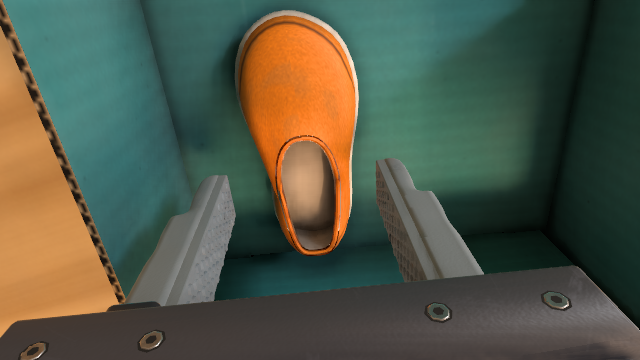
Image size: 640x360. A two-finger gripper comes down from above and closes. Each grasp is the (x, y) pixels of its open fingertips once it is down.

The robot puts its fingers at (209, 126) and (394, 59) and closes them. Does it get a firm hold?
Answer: No

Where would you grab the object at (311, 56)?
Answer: [[239, 153], [387, 112]]

